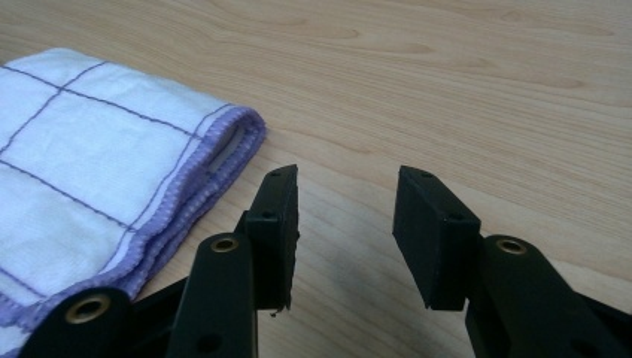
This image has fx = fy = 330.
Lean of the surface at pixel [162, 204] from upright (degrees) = 70
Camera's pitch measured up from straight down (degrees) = 36
